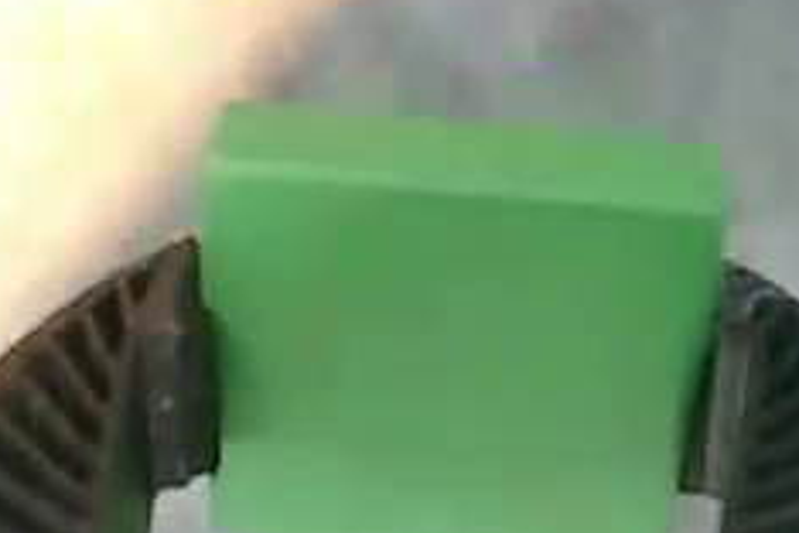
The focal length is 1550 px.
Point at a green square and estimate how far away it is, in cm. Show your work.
Pixel: (462, 264)
Edge pixels: (216, 319), (710, 358)
Size in the image = √((710 − 216)² + (358 − 319)²) = 496 px
Actual size ≈ 3.8 cm
Distance from the camera = focal length × actual size ÷ size in the image = 1550 × 3.8 ÷ 496 = 11.9 cm
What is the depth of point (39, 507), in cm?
9.7
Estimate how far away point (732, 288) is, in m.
0.120
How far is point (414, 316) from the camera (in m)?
0.118
